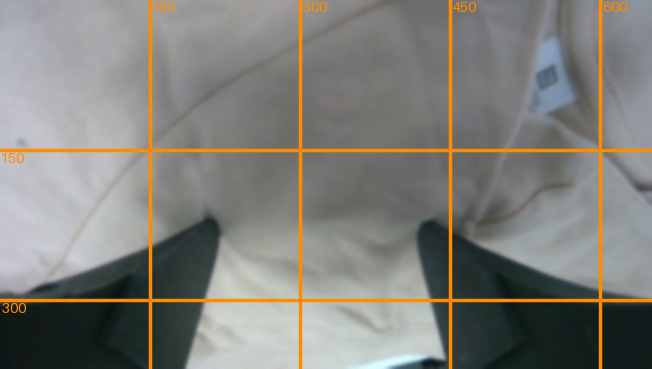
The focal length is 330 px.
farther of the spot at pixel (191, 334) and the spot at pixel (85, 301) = spot at pixel (191, 334)
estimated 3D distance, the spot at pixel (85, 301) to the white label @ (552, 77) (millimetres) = 138
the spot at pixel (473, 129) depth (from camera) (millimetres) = 115
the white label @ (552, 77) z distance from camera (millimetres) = 104
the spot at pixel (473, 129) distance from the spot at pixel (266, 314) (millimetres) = 134
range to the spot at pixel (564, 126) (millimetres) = 115
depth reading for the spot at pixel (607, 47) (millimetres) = 99
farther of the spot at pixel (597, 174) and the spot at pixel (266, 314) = spot at pixel (266, 314)
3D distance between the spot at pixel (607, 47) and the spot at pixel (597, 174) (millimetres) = 49
